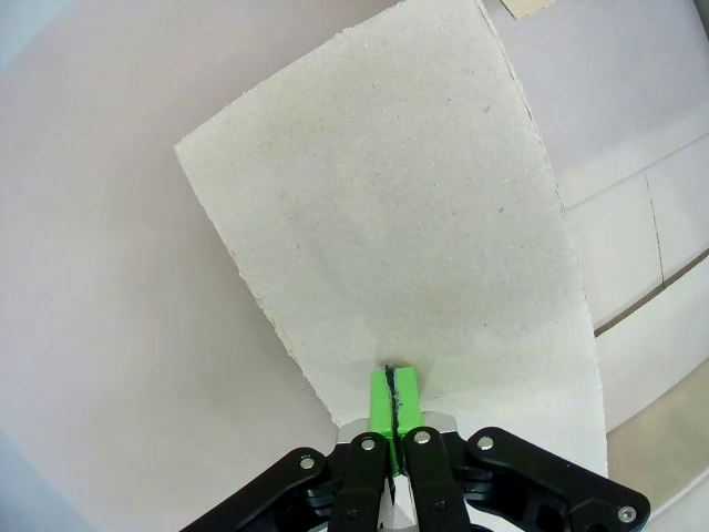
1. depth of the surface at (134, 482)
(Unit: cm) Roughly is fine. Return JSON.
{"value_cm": 29}
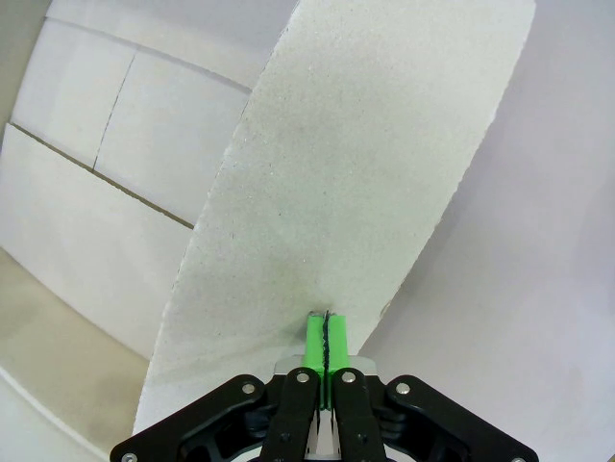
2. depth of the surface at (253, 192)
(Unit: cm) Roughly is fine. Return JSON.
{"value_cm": 12}
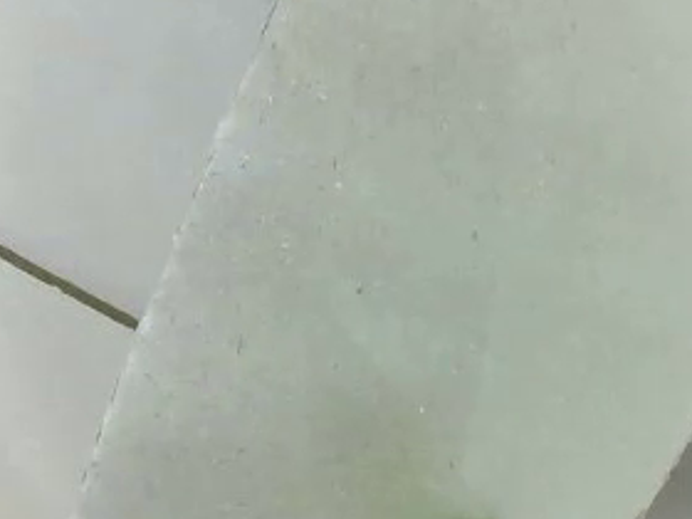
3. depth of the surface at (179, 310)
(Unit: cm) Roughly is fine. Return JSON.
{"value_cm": 13}
